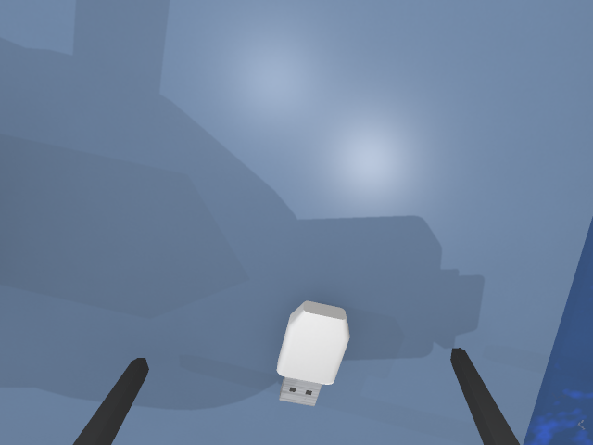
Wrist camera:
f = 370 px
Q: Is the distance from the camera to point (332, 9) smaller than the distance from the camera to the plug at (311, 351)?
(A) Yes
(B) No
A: (A)
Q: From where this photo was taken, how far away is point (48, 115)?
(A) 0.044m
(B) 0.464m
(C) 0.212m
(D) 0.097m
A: (D)
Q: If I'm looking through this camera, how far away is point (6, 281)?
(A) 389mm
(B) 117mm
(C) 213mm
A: (B)
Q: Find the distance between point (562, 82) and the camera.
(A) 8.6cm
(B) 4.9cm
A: (A)
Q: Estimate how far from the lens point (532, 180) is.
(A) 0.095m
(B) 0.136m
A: (A)
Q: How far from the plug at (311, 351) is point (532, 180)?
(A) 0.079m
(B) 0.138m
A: (A)
